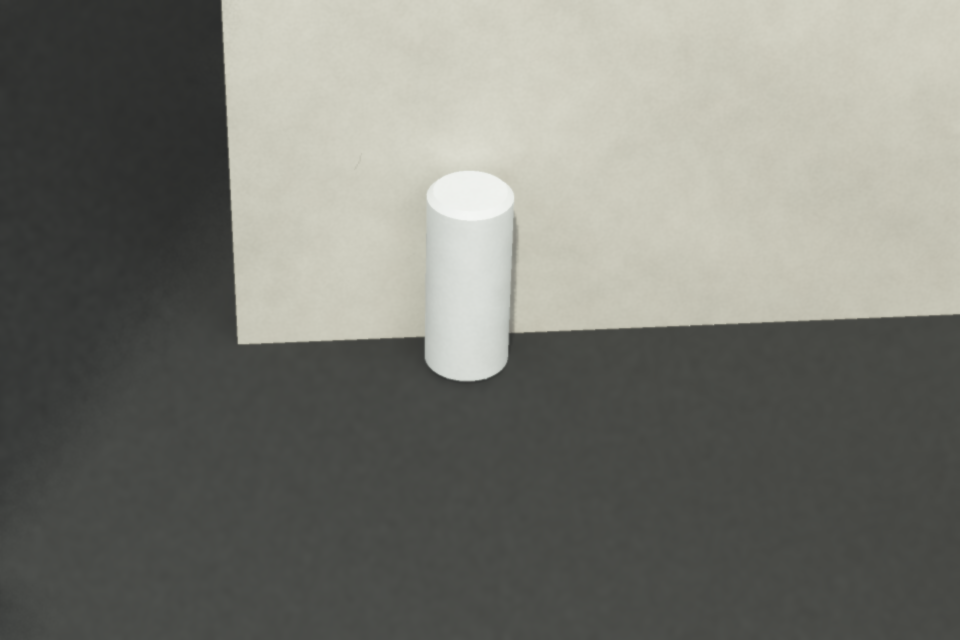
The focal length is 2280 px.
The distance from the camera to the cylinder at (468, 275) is 472 mm.
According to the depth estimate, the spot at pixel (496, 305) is 480 mm from the camera.
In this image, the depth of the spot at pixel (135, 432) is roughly 474 mm.
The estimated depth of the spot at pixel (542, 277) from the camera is 497 mm.
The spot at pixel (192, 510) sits 454 mm from the camera.
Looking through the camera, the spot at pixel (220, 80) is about 592 mm away.
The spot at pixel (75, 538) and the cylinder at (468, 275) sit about 96 mm from each other.
